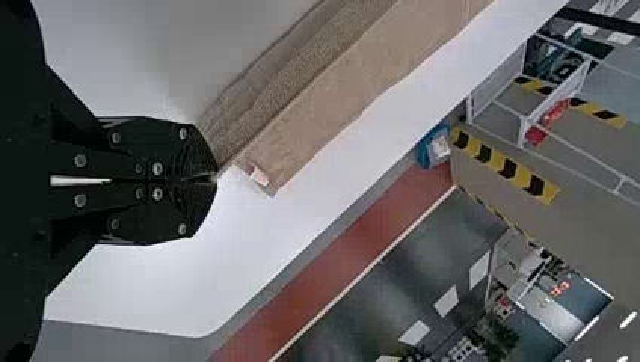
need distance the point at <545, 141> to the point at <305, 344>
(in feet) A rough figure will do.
9 feet
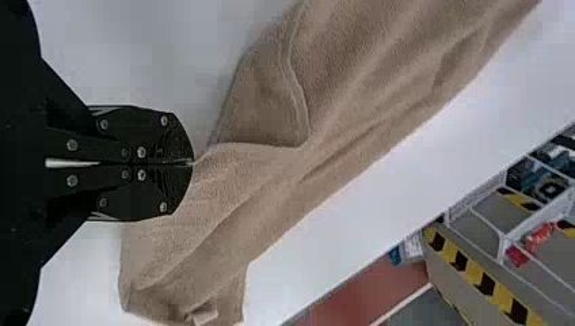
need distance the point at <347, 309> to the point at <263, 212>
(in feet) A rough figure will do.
8 feet
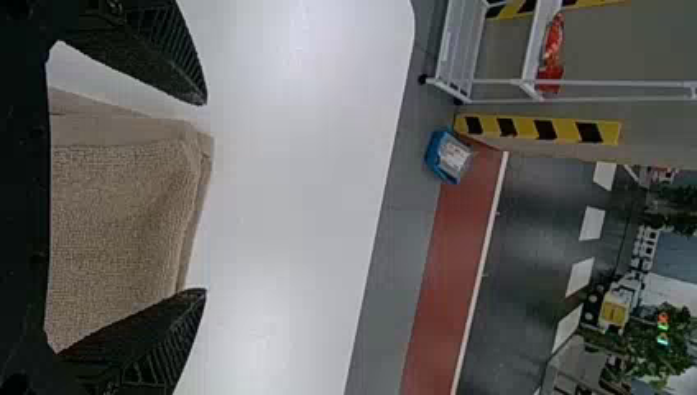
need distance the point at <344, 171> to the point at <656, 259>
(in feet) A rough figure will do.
47 feet
